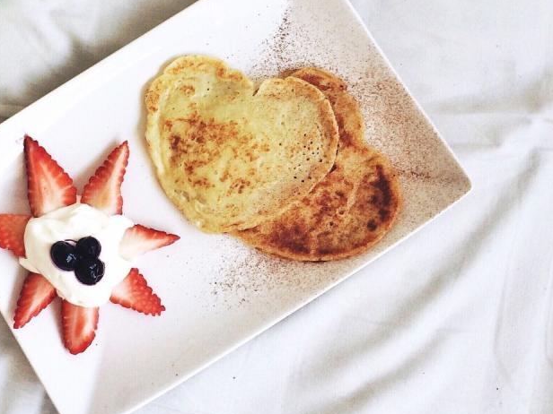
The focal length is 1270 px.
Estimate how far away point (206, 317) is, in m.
0.705
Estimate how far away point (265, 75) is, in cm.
71.9
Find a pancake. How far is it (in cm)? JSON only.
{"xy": [236, 142], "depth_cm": 70.6}
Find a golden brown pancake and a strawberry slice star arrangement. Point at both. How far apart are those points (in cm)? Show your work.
Golden brown pancake: at (336, 195), depth ≈ 70.7 cm
Strawberry slice star arrangement: at (76, 245), depth ≈ 67.4 cm
Offset in the image plane ≈ 14.5 cm
Depth offset = 70.7 − 67.4 = 3.3 cm
Straight-line distance = √(offset in the image plane² + depth offset²) = √(14.5² + 3.3²) = 14.9 cm
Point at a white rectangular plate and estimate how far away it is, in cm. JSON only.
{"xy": [202, 261], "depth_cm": 70.9}
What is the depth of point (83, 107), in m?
0.707
